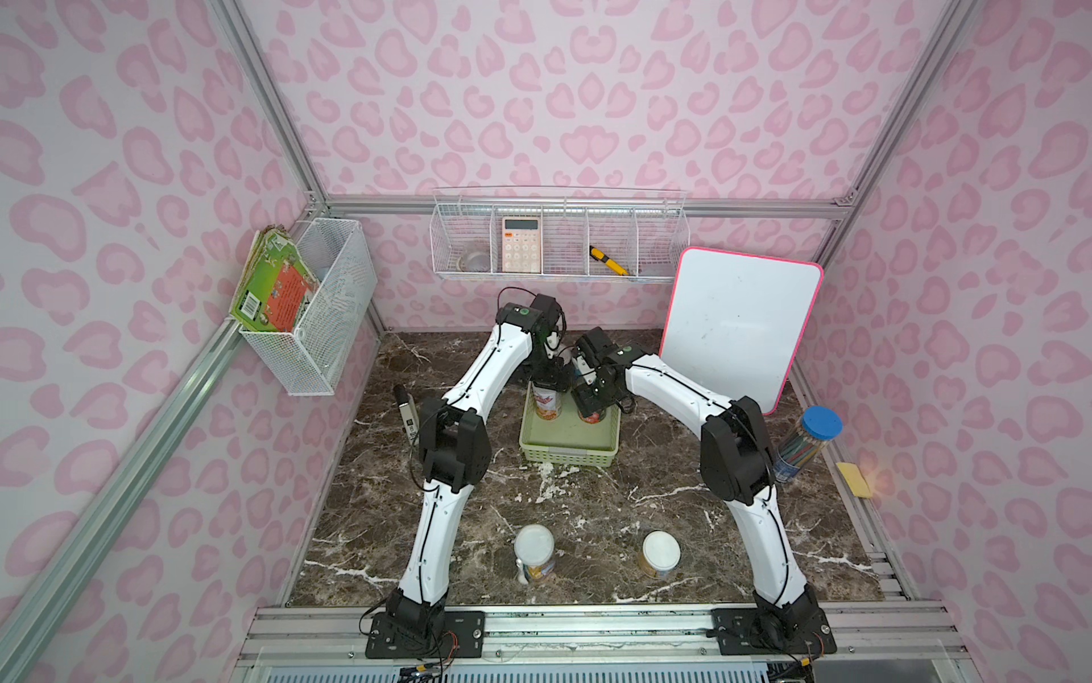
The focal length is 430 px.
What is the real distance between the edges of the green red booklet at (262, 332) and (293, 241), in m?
0.17
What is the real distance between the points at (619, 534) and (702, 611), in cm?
19.5
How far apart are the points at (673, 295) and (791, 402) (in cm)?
43.9
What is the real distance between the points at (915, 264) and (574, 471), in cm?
80.2
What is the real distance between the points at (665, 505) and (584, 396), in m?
0.29
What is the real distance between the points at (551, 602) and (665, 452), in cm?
39.9
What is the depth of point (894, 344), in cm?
89.1
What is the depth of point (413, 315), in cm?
123.9
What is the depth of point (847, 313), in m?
1.03
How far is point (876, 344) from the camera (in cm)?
94.2
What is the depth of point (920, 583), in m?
0.83
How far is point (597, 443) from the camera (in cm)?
100.0
